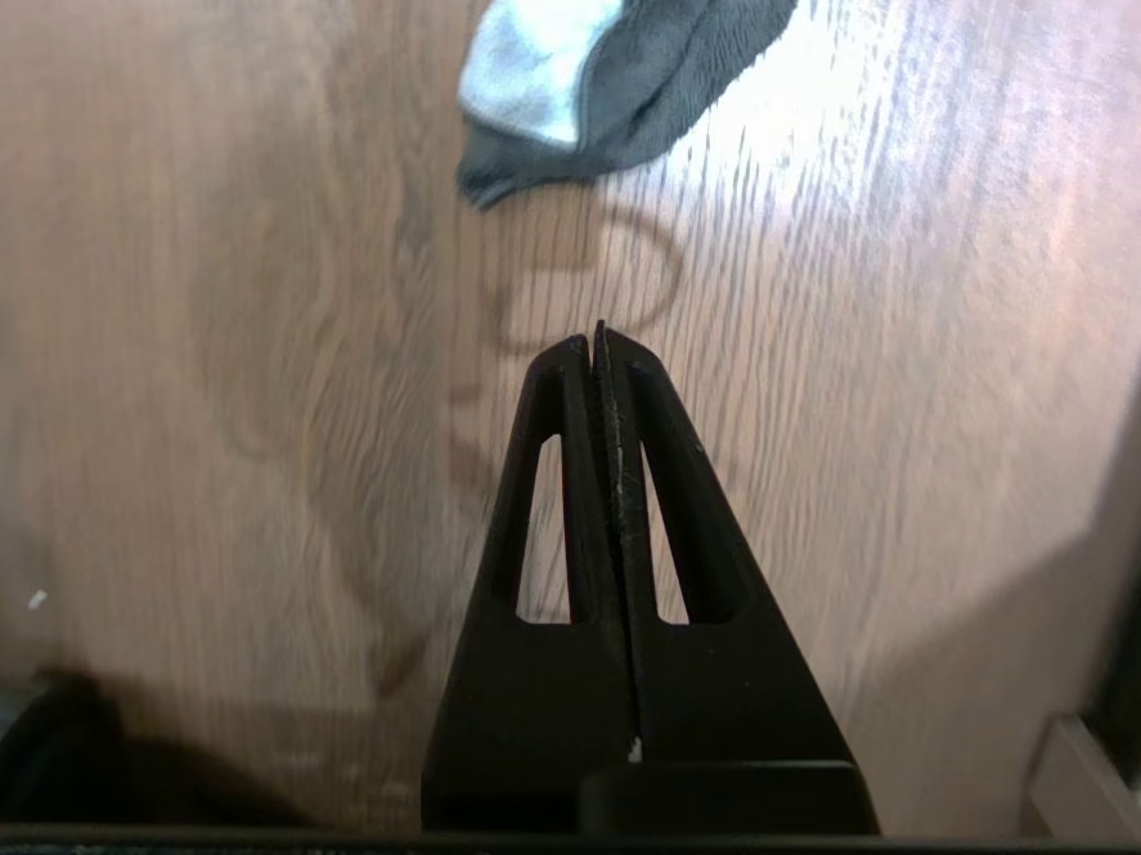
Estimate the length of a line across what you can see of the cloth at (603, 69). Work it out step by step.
True size ≈ 11.9 cm
Edge pixels: (463, 69), (748, 69)
Apparent size = 748 − 463 = 285 px
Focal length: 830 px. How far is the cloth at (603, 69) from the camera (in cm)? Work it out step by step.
Depth = focal length × true size ÷ apparent size = 830 × 11.9 ÷ 285 = 34.7 cm
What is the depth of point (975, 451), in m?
0.431
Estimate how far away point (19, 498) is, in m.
0.482
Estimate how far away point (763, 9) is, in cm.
31.3
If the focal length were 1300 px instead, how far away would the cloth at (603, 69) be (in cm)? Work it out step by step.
Depth = focal length × true size ÷ apparent size = 1300 × 11.9 ÷ 285 = 54.3 cm
